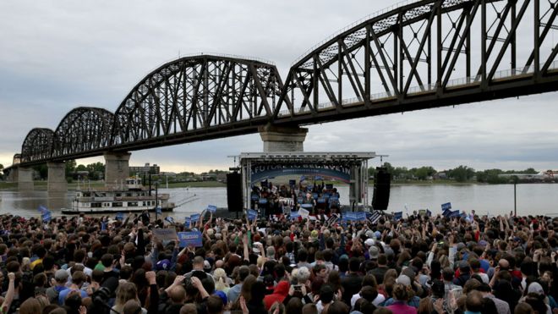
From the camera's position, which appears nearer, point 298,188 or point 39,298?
point 39,298

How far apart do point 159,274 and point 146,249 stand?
528 cm

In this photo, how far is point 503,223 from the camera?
17656 millimetres

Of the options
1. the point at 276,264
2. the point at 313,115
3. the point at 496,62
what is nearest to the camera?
the point at 276,264

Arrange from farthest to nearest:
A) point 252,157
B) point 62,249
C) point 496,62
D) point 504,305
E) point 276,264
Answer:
point 496,62 > point 252,157 > point 62,249 > point 276,264 > point 504,305

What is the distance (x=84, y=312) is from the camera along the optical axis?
5734 millimetres

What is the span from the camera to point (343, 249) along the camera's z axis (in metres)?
10.2

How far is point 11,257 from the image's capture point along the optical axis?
8219mm

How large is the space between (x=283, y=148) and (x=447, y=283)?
5854 centimetres

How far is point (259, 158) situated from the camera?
32.2 meters

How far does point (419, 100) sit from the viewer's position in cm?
4678

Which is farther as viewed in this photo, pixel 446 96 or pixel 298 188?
pixel 446 96

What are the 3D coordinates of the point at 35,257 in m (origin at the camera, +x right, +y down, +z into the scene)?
(-4.52, 1.87, 9.29)

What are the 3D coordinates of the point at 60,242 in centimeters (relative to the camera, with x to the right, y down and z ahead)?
(-527, 206, 1205)

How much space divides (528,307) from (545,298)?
1.37 metres

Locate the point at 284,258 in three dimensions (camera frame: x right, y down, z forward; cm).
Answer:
(9, 170, 838)

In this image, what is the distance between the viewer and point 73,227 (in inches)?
669

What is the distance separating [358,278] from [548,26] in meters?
36.4

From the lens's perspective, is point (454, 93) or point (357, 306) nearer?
point (357, 306)

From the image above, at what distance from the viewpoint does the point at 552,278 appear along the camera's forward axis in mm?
7219

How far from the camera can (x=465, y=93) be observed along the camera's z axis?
42375 mm

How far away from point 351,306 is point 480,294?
1.82 m

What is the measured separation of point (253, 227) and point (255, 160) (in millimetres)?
17590
